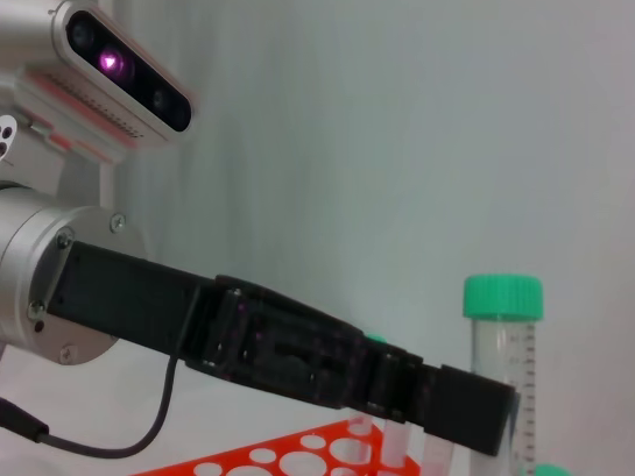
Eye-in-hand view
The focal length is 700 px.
The range from the camera to the point at (247, 43) is 77.9 cm.
The point at (616, 258) lies at roughly 41.0 cm from the camera.
The image puts the point at (601, 219) at a depth of 41.7 cm.
From the camera's viewpoint, the farther of the point at (500, 25) and the point at (380, 70) is the point at (380, 70).
In camera coordinates, the point at (486, 165) has a depth of 49.1 cm.
The point at (528, 93) has a depth from the camera of 45.8 cm.
